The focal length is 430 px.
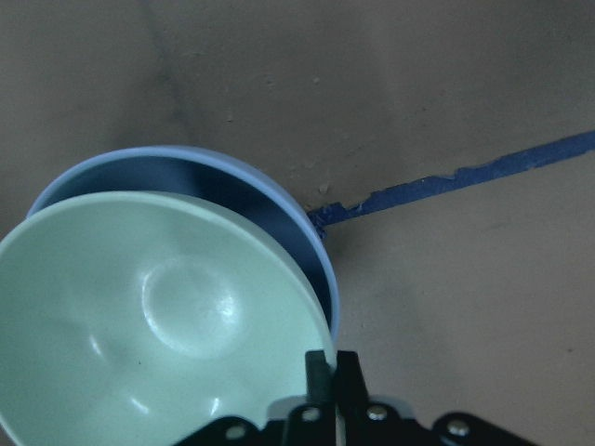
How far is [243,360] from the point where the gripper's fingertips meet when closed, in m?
0.06

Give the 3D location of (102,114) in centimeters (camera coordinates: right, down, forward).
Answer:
(-10.1, -5.3, 21.7)

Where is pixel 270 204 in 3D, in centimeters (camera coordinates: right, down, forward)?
(-1.4, -0.7, 18.7)

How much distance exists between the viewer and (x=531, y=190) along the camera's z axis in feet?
0.68

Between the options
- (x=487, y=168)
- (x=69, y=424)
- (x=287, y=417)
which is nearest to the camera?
(x=287, y=417)

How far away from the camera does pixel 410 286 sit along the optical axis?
0.23 meters

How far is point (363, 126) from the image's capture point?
20.7cm

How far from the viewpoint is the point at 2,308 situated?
0.522 feet

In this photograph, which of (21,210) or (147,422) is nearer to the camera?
(147,422)

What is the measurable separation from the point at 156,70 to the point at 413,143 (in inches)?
5.09

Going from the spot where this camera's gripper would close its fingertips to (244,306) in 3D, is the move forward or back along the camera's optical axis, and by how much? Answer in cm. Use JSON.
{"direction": "forward", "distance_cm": 3.5}

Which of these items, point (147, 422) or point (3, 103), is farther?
point (3, 103)

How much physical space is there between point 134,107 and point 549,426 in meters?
0.28

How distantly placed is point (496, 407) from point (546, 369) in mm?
35

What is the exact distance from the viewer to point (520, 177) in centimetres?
20.7

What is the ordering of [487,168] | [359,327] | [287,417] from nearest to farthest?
[287,417] < [487,168] < [359,327]

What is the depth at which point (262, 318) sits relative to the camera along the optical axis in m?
0.19

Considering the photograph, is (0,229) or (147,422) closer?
(147,422)

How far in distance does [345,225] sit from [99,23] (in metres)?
0.15

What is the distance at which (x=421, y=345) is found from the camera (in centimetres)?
23.5

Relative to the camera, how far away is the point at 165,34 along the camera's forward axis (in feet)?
0.67

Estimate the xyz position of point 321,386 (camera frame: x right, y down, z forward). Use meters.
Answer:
(0.005, 0.051, 0.130)

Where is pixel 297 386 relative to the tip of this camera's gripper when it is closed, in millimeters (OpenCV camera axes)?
(-13, 10, 20)

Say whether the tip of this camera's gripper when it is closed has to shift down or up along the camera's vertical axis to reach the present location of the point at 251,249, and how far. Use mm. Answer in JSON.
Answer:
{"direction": "up", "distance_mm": 48}

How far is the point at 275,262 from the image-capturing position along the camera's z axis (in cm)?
15.2

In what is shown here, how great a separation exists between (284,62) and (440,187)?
9.6 cm

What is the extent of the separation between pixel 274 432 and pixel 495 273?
0.15m
